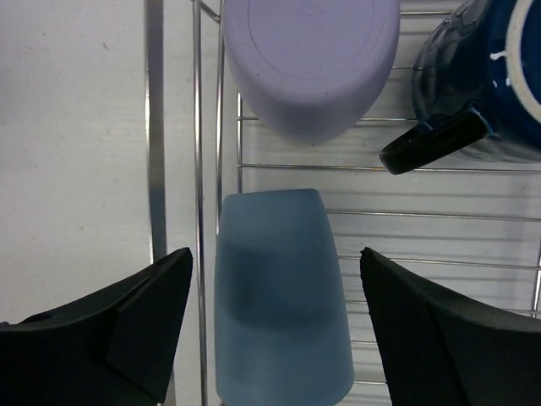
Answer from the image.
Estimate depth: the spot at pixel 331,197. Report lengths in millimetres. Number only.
239
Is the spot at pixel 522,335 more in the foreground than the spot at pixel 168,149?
Yes
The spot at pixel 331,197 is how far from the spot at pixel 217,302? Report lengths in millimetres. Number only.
114
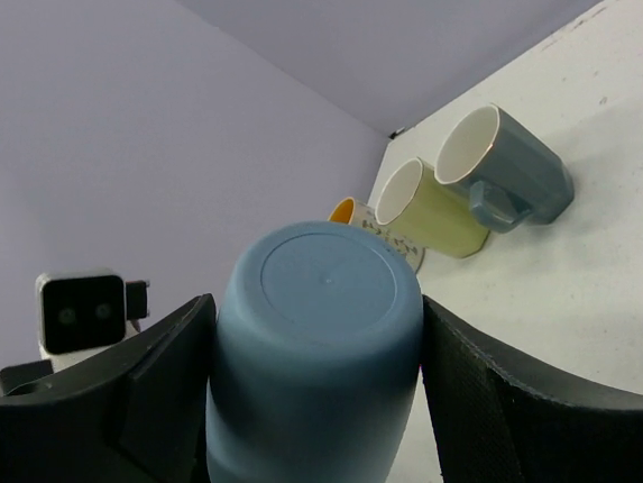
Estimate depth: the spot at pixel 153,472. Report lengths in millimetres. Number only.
95
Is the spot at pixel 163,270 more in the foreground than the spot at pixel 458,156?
No
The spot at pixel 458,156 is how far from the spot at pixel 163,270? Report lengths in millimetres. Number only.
505
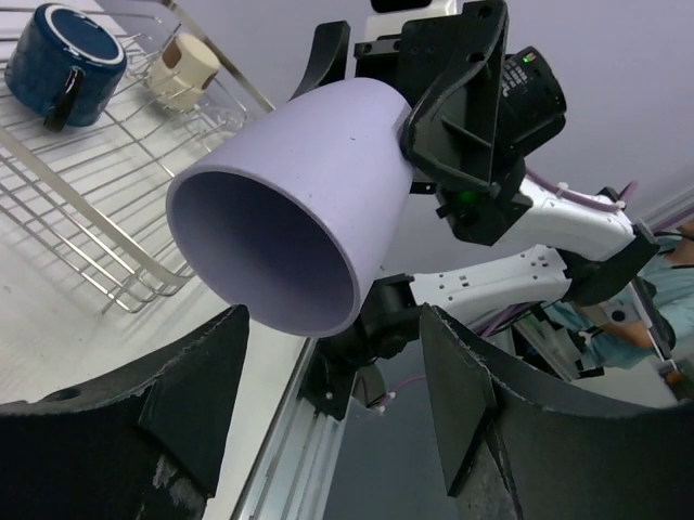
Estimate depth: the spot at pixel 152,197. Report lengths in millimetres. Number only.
516
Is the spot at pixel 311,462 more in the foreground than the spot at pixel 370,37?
No
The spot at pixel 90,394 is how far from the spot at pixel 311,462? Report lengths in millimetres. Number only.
448
